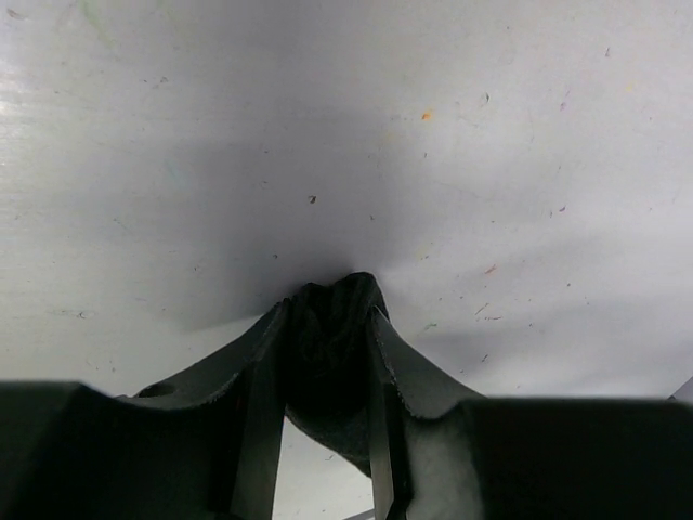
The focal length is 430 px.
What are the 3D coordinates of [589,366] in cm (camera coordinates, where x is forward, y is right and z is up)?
(34.5, 19.6, -8.2)

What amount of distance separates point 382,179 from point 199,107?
2.38 inches

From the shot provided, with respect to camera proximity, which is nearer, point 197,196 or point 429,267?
point 197,196

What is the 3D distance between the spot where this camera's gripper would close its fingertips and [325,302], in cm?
0.8

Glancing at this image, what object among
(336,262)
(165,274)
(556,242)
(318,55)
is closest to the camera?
(318,55)

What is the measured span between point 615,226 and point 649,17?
0.108 metres

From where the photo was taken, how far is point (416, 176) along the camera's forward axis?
0.475ft

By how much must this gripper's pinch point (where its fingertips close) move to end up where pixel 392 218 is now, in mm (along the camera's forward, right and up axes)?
(3, 22, 34)

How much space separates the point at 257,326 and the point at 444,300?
104 millimetres

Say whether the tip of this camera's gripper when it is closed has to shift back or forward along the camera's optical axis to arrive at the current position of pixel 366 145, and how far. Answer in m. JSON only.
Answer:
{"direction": "back", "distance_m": 0.020}

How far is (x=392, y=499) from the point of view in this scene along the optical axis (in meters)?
0.070

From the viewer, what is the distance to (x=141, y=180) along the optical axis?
4.24 inches

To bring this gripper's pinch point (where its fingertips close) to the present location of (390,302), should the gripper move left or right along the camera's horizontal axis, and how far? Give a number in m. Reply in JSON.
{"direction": "right", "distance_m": 0.025}

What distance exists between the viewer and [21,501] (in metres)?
0.032

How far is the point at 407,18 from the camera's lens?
110 millimetres

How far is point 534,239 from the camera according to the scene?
0.199 metres

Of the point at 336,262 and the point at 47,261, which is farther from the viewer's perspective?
the point at 336,262

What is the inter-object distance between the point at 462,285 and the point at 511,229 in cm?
3.3

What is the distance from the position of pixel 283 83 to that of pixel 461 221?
91 mm

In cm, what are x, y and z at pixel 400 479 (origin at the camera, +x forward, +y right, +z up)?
(6.4, 0.8, -3.2)

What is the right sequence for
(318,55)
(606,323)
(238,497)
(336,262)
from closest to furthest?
(238,497) < (318,55) < (336,262) < (606,323)

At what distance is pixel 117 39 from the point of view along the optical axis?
88 mm

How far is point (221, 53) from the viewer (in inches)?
3.84

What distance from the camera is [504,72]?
13.3 centimetres

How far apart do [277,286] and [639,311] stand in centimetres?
29.1

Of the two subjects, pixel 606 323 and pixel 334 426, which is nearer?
pixel 334 426

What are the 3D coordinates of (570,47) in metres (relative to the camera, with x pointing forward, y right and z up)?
(0.138, 0.072, 0.070)
